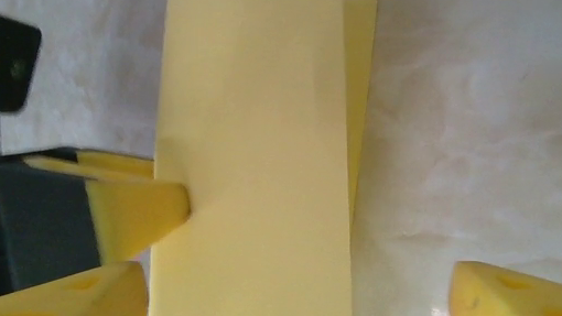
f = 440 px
whats the distance to the paper at (x=250, y=283) from the gripper fingers
No need to be exact. Reply in plain English.
The paper at (x=250, y=283) lies roughly 75 mm from the fingertips.
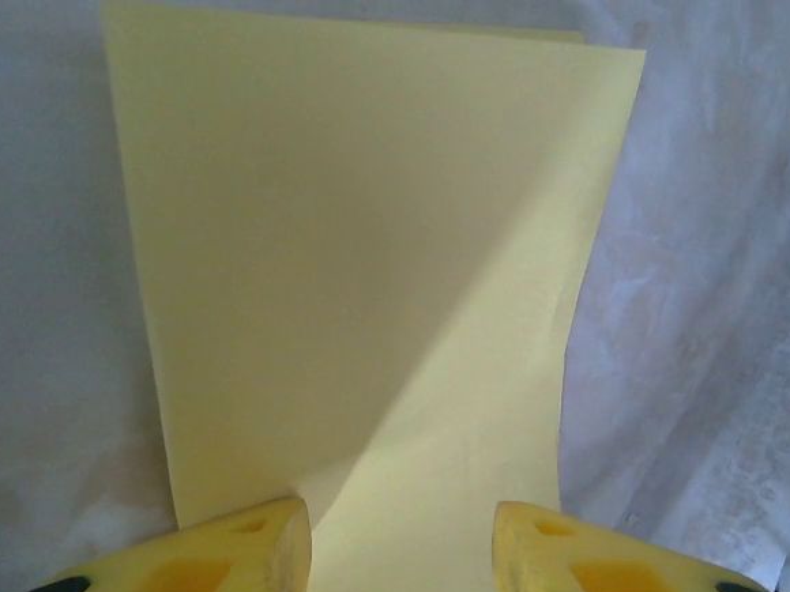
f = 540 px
whats the distance to the paper at (x=367, y=200) from the gripper fingers
No need to be exact. Reply in plain English.
The paper at (x=367, y=200) lies roughly 56 mm from the fingertips.
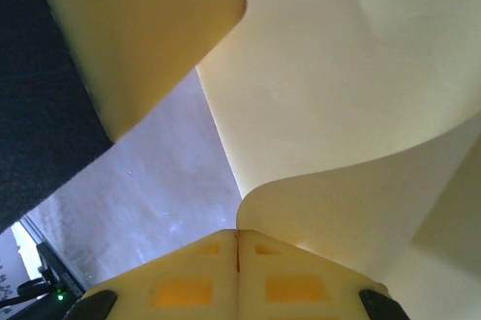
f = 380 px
whats the distance to the paper at (x=393, y=19) from the gripper fingers
No need to be exact. Reply in plain English.
The paper at (x=393, y=19) lies roughly 64 mm from the fingertips.
